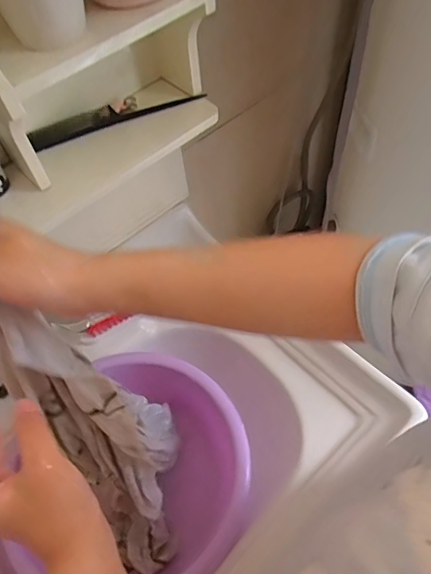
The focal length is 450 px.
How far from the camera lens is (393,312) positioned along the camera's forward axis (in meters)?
0.275

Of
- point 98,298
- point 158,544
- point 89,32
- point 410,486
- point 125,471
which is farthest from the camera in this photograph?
point 158,544

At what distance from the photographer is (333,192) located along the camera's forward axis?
2.612 feet

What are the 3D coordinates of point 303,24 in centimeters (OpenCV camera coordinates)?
(14.0, -41.8, 71.8)

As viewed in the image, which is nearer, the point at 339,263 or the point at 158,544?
the point at 339,263

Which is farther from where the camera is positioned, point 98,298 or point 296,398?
point 296,398

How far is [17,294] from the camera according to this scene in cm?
26.8

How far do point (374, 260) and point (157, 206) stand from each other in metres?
0.473

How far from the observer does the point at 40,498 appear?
0.882 feet

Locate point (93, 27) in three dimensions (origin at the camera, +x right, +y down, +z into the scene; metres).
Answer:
(-0.108, -0.229, 0.399)

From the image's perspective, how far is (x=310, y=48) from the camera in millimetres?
751

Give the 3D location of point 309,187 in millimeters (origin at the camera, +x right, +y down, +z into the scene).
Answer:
(212, -225, 1017)

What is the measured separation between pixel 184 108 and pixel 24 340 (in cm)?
34.6

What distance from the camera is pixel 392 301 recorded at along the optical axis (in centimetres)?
27.4

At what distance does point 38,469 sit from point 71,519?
1.45 inches

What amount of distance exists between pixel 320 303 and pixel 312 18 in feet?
1.994

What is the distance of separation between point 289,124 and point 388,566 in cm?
76.4

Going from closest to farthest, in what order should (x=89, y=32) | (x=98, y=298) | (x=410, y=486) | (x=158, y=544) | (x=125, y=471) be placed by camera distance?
(x=410, y=486) → (x=98, y=298) → (x=89, y=32) → (x=125, y=471) → (x=158, y=544)

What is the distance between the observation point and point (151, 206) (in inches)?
26.94

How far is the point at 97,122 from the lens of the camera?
1.699 feet

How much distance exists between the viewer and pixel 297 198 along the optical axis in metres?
1.024

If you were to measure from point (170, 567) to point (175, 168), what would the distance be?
546 millimetres

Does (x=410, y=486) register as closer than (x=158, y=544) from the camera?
Yes
